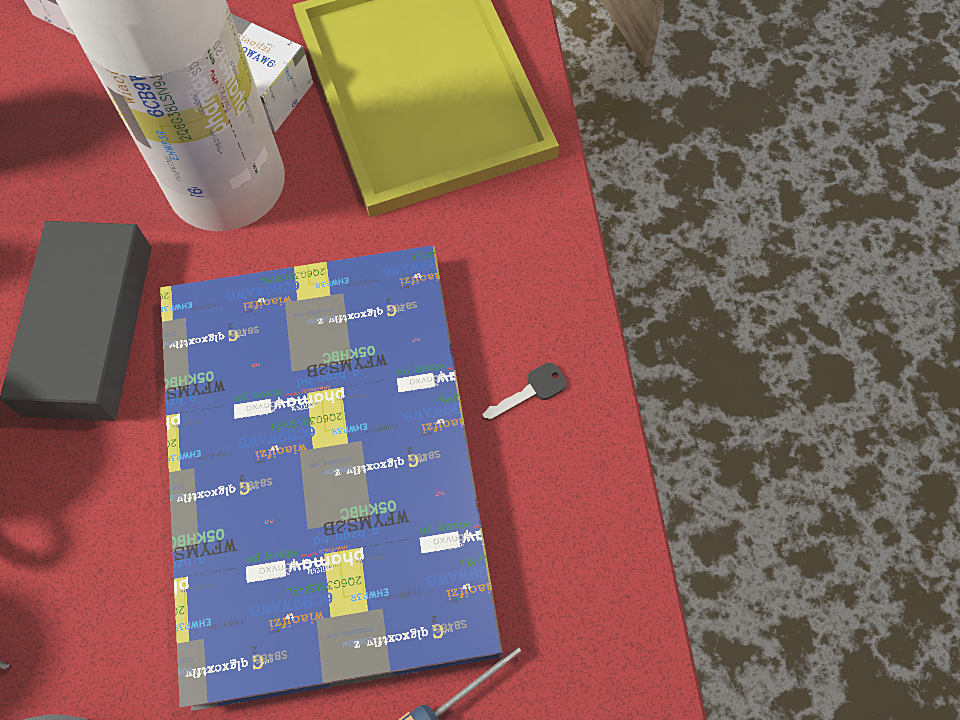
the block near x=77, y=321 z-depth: 59.1cm
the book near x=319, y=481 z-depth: 56.0cm
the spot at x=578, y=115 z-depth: 172.3cm
